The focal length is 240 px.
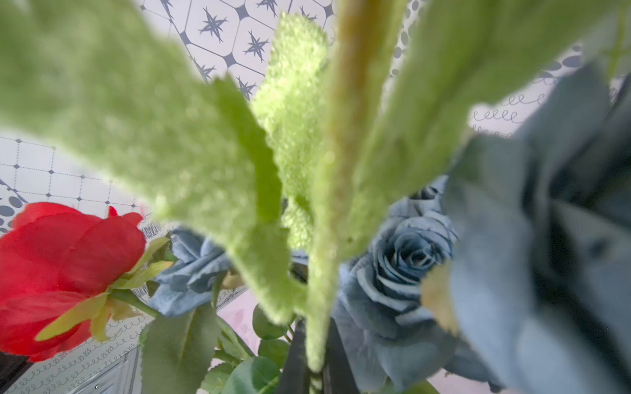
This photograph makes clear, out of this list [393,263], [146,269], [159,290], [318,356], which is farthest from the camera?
[146,269]

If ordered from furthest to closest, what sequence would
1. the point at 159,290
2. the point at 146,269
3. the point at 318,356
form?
the point at 146,269, the point at 159,290, the point at 318,356

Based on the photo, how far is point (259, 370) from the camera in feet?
0.478

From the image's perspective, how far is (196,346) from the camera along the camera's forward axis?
5.18 inches

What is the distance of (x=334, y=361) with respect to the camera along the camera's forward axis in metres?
0.072

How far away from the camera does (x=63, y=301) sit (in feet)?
0.429

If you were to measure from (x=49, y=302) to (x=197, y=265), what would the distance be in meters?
0.091

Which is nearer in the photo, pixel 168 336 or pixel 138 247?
pixel 168 336

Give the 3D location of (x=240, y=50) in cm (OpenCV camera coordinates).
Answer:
(-14.3, -26.3, 46.1)

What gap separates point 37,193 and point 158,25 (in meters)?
0.336

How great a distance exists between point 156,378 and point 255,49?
0.501 metres

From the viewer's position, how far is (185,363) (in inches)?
4.95

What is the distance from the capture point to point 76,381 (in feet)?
1.813

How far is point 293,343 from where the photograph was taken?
8.0 centimetres

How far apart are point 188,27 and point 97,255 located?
0.420 meters

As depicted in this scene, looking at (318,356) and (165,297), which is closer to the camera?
(318,356)

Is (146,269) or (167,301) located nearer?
(167,301)

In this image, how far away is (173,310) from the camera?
0.124 meters

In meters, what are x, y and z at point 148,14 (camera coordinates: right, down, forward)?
(-0.270, -0.276, 0.385)

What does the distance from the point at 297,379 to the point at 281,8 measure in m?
0.560

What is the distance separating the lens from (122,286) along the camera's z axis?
150 millimetres

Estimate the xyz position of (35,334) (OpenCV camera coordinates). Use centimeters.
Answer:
(-15.2, 6.9, 12.9)
